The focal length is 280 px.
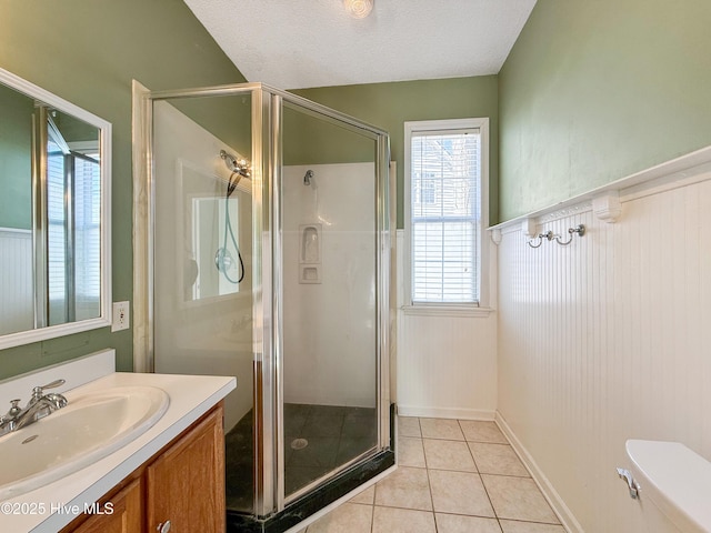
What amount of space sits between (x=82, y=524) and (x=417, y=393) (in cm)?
212

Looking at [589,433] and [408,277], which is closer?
[589,433]

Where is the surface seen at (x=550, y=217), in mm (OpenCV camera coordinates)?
(1021, -259, 1481)

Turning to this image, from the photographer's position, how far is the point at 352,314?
7.43 ft

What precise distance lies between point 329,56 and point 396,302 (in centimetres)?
191

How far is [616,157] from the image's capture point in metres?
1.05

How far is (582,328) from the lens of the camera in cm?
123

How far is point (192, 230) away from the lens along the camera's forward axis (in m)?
1.51

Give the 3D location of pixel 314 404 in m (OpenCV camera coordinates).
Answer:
(-0.31, 1.07, 2.19)

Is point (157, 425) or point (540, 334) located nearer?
point (157, 425)

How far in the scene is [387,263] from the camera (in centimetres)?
194

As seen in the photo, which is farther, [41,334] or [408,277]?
[408,277]

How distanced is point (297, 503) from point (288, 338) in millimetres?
869

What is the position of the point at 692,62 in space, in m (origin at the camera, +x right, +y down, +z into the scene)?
(0.92, -0.56, 0.77)

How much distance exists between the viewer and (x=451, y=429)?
2156 millimetres

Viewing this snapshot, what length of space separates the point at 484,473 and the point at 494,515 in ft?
0.96

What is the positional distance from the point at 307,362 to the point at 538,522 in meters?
1.62

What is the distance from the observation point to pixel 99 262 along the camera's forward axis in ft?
3.68

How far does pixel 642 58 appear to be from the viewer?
0.93m

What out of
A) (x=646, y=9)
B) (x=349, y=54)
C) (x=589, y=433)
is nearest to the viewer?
(x=646, y=9)

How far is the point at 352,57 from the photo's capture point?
2037 mm

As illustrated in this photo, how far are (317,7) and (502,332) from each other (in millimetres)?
2454

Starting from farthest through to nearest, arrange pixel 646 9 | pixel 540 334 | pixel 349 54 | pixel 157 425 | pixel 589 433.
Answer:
pixel 349 54, pixel 540 334, pixel 589 433, pixel 646 9, pixel 157 425
